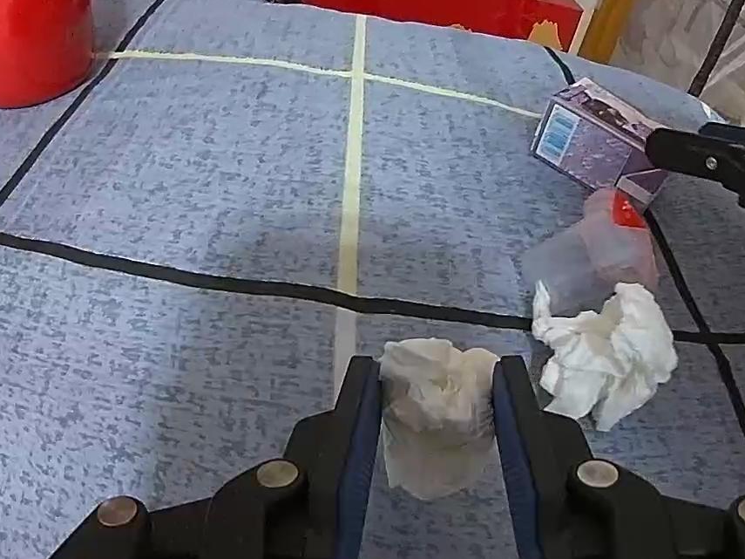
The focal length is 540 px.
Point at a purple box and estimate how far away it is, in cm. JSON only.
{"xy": [588, 135], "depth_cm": 26.0}
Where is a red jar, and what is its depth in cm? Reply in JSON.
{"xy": [27, 17], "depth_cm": 19.4}
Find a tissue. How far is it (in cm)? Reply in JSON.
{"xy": [612, 355], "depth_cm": 14.9}
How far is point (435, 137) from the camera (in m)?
0.274
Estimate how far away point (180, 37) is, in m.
0.297
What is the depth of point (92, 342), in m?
0.142
